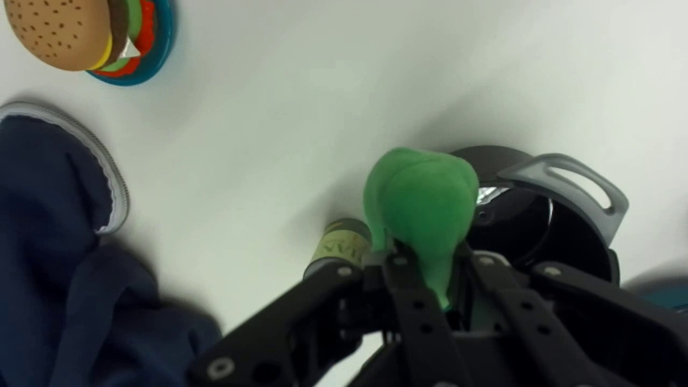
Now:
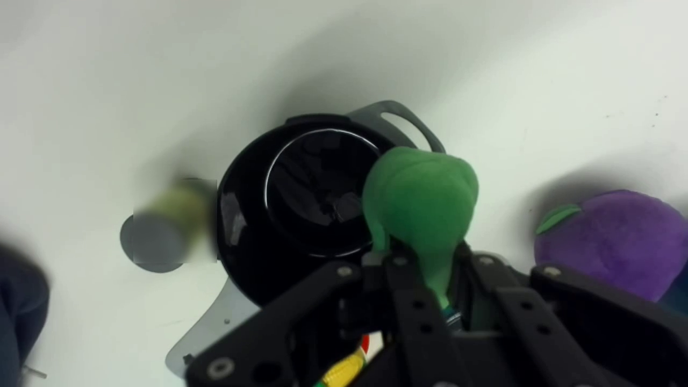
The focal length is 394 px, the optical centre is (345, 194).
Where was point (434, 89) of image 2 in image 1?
[586, 95]
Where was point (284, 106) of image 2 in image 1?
[428, 138]
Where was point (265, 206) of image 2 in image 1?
hidden
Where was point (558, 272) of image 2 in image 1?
on the gripper
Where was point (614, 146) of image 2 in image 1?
out of view
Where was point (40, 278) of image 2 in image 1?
[212, 325]
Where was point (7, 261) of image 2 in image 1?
[187, 313]
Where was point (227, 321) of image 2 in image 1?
hidden
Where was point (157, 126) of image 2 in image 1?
[309, 175]
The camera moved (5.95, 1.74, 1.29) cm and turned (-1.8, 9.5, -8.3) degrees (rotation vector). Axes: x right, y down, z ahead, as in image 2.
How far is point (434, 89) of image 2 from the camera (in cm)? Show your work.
In image 1: (586, 95)
Lens distortion: small
Without the rotation = (586, 95) rotated by (1.8, -9.5, 8.3) degrees = (517, 119)
Shift in x = 517 - 434 = 83 px
Pixels from centre = 517 - 345 = 172 px
Depth = (focal length * move right - pixels from centre * move ahead) / shift = (394 * 5.95 - 172 * 1.29) / 83 = (2344.3 - 221.88) / 83 = 2122.42 / 83 = 25.6 cm
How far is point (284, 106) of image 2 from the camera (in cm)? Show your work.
In image 1: (428, 138)
Lens distortion: small
Without the rotation = (428, 138) rotated by (1.8, -9.5, 8.3) degrees = (370, 134)
Shift in x = 370 - 284 = 86 px
Pixels from centre = 370 - 345 = 25 px
Depth = (focal length * move right - pixels from centre * move ahead) / shift = (394 * 5.95 - 25 * 1.29) / 86 = (2344.3 - 32.25) / 86 = 2312.05 / 86 = 26.9 cm
